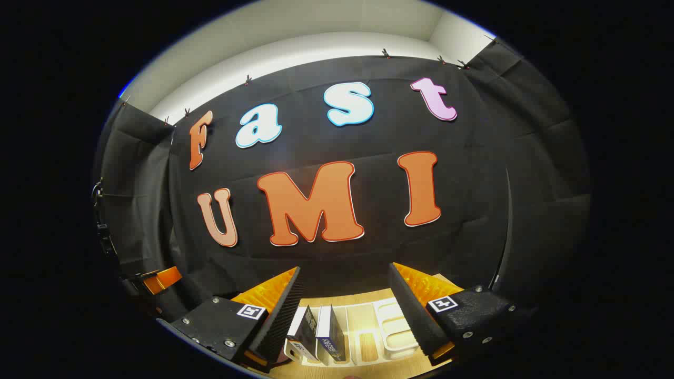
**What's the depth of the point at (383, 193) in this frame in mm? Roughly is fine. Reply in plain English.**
Depth: 569 mm.

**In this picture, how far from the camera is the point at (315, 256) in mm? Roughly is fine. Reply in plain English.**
Close to 598 mm.

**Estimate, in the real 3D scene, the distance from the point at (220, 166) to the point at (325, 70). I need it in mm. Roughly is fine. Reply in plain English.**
approx 662 mm

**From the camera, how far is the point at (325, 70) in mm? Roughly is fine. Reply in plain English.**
Approximately 564 mm.

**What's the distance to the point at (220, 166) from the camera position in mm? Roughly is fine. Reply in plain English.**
Roughly 568 mm from the viewpoint.

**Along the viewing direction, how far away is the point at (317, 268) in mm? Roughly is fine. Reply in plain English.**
Close to 611 mm.

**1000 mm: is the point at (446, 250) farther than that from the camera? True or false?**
false

